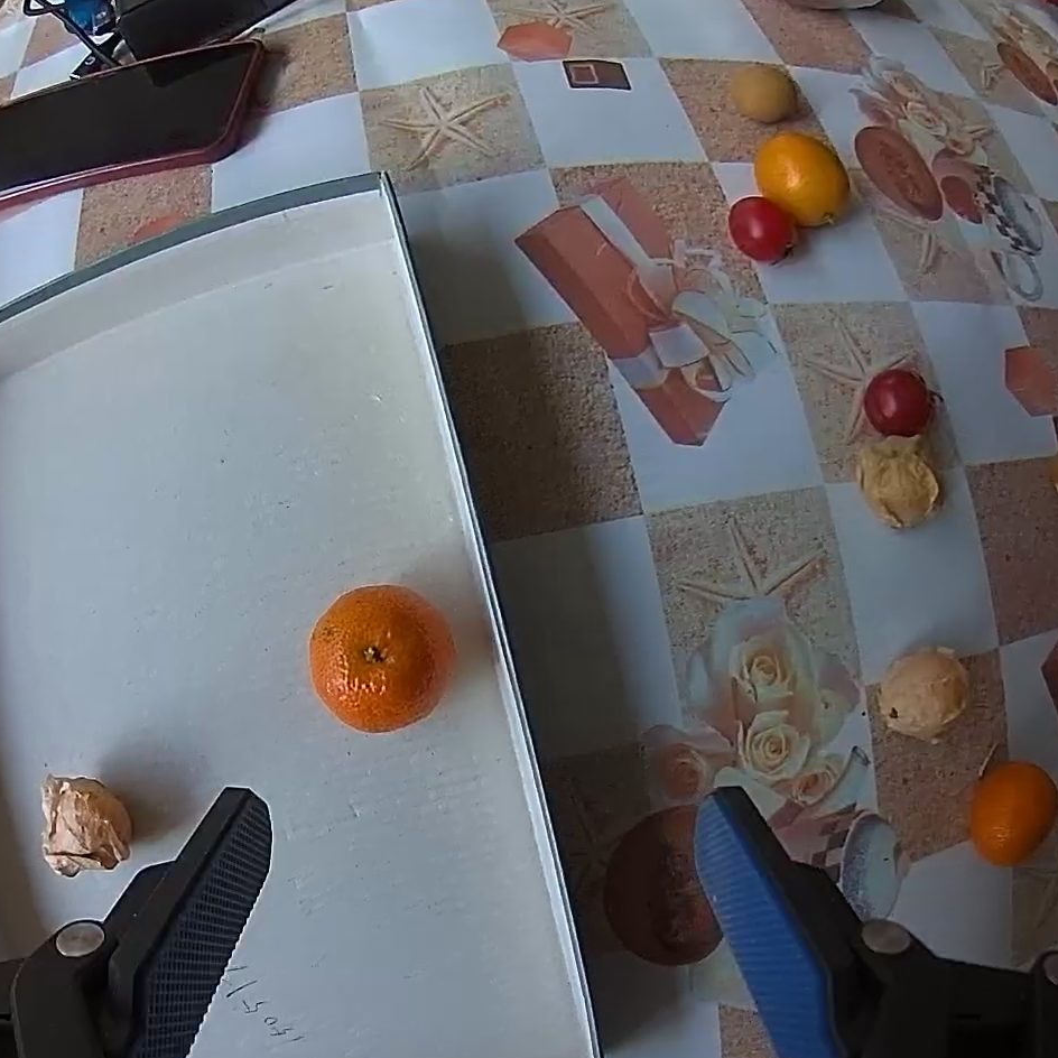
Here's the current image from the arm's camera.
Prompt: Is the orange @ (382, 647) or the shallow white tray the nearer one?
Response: the orange

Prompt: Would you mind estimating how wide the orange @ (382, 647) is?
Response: 3.6 cm

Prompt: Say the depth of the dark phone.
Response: 20.0 cm

